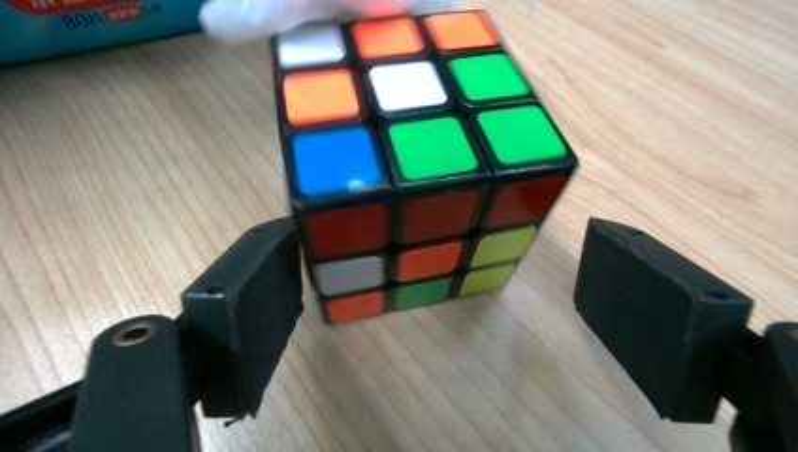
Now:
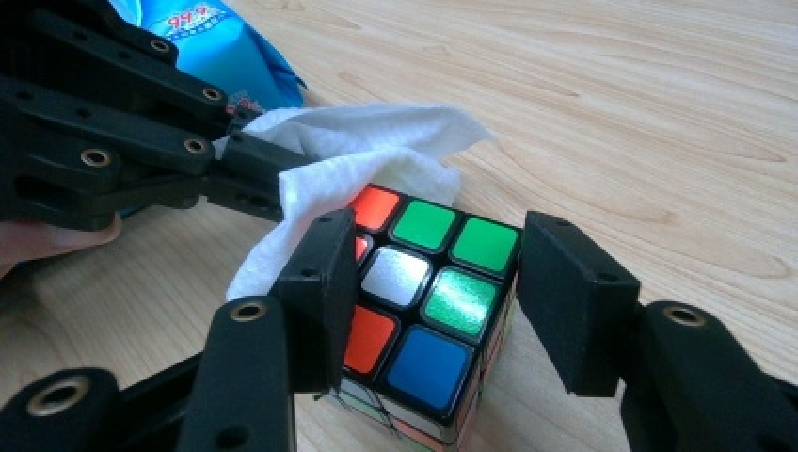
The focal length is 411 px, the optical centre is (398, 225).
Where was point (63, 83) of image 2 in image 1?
out of view
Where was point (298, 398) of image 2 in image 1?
hidden
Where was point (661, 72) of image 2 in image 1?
[762, 44]
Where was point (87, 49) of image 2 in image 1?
out of view
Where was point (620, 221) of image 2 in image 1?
[691, 185]
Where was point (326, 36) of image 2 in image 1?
out of view
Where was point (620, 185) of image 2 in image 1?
[697, 149]
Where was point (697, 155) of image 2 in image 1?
[790, 138]
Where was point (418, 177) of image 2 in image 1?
hidden
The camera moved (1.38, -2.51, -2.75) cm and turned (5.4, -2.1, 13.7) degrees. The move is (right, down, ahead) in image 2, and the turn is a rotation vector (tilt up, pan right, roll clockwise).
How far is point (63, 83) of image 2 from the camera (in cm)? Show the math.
In image 1: out of view, so can't triangulate
Estimated depth ≈ 11.1 cm
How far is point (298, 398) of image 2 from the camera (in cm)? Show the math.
In image 1: hidden, so can't triangulate
Estimated depth ≈ 14.4 cm
